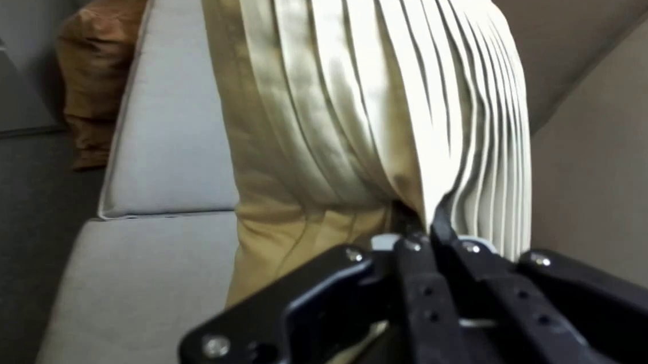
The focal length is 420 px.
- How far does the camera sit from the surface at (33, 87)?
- roughly 115.1 cm
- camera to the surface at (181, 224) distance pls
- roughly 66.1 cm
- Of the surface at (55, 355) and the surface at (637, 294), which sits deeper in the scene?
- the surface at (55, 355)
